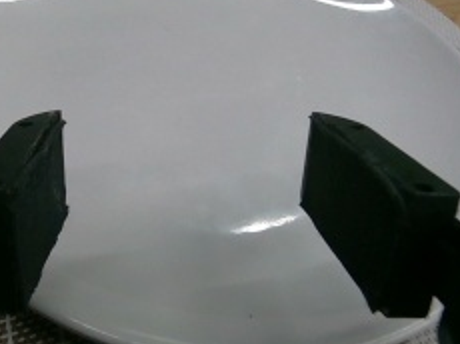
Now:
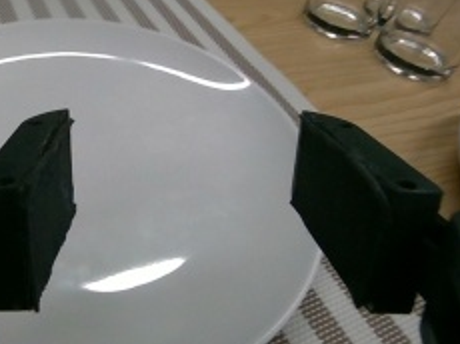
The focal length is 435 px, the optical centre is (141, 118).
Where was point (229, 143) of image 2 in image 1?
[364, 71]
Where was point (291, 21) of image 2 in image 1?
out of view
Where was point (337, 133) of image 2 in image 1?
on the gripper
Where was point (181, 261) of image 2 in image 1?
hidden
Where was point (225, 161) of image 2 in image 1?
[360, 92]
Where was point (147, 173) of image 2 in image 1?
[266, 104]
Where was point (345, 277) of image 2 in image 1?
on the gripper
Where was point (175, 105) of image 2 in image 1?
[293, 30]
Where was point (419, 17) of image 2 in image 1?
out of view
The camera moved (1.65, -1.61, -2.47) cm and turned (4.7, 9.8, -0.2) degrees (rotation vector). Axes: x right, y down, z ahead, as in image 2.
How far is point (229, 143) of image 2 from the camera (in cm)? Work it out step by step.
In image 1: (364, 71)
Lens distortion: small
Corrected for the turn = (364, 71) rotated by (-4.7, -9.8, 0.2) degrees = (276, 109)
Disparity in x = 276 - 229 = 47 px
Pixels from centre = 276 - 141 = 135 px
Depth = (focal length × move right - pixels from centre × move ahead) / disparity = (435 × 1.65 - 135 × (-2.47)) / 47 = (717.75 - (-333.45)) / 47 = 1051.2 / 47 = 22.4 cm
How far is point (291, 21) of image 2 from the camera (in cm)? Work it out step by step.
In image 1: out of view, so can't triangulate
Estimated depth ≈ 35.0 cm
